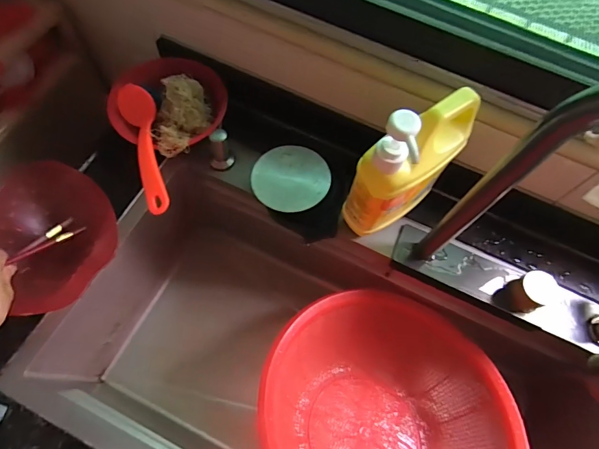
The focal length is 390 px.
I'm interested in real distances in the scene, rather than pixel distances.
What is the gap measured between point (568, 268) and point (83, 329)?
0.702 metres

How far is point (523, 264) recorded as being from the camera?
0.577 metres

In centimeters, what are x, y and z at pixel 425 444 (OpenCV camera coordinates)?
(20.2, 35.2, 62.0)

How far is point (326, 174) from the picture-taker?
55.1 cm

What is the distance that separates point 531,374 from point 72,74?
95.3cm

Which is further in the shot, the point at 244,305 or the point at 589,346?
the point at 244,305

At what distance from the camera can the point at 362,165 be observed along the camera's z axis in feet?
1.434

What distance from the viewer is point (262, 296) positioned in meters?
0.707

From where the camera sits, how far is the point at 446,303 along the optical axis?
0.610 metres

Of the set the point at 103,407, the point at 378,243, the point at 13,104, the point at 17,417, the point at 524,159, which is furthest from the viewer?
the point at 13,104

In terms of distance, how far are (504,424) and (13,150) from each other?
90.2cm

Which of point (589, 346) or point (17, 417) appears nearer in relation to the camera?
point (17, 417)

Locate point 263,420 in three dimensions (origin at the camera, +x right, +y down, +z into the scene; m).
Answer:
(-0.044, 0.238, 0.471)

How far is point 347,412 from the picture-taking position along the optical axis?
2.050ft

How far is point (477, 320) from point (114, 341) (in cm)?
58.5

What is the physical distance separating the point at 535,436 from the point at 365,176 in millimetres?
522

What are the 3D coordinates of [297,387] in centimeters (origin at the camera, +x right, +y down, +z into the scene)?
(-0.4, 25.8, 61.2)

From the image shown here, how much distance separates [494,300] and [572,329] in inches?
4.11

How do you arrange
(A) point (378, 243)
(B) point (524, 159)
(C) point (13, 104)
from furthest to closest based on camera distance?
(C) point (13, 104) > (A) point (378, 243) > (B) point (524, 159)

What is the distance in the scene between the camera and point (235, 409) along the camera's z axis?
2.156 ft

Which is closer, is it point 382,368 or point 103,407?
point 103,407

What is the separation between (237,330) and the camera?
27.26 inches

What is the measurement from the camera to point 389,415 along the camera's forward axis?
2.091 feet
